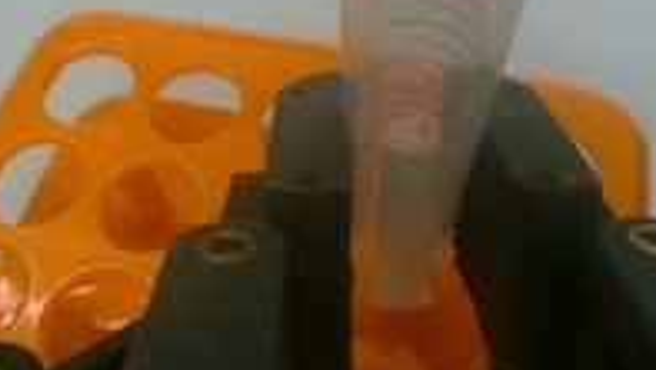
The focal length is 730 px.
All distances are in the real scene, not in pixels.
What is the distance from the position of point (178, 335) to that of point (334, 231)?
0.022 metres

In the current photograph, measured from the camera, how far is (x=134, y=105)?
14.0 cm

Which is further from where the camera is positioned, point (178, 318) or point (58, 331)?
point (58, 331)

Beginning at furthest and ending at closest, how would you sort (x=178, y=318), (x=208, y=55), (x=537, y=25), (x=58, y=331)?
(x=537, y=25), (x=208, y=55), (x=58, y=331), (x=178, y=318)

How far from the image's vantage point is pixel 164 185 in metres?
0.133

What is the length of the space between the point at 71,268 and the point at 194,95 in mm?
41

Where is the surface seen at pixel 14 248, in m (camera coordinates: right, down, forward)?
(-0.053, 0.011, 0.126)

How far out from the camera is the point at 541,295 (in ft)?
0.260

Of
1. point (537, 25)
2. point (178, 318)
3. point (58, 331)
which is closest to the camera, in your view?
point (178, 318)

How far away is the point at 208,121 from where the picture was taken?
0.139m

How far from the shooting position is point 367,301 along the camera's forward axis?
106mm

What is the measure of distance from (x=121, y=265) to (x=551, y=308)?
0.073 metres

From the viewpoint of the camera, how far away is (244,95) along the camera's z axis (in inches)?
5.49

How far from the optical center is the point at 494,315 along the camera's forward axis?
3.30 inches

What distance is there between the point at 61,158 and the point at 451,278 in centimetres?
7.6

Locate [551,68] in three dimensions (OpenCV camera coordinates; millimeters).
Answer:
(62, -32, 198)

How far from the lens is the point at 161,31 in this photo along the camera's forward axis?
149 mm

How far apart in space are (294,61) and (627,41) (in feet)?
0.361

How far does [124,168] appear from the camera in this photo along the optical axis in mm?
133

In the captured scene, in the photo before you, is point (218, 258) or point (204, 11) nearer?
point (218, 258)

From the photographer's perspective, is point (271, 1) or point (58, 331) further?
point (271, 1)

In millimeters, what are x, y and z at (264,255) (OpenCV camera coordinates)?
(-6, 7, 74)

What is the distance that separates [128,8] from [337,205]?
166mm
